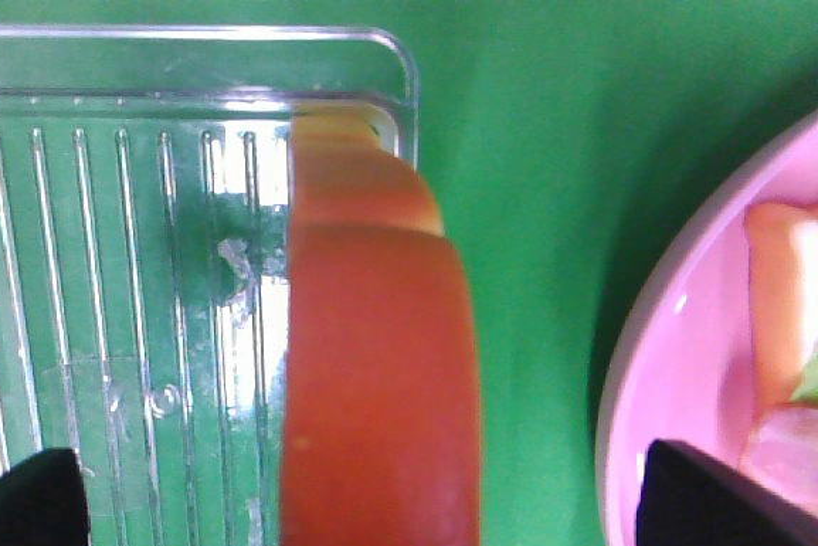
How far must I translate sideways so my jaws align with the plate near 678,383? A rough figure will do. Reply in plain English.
The side-to-side move that centers the gripper on the plate near 678,383 is 9 cm to the right.

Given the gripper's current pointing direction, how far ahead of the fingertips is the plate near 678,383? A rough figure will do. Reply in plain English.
The approach depth from the fingertips to the plate near 678,383 is about 8 cm.

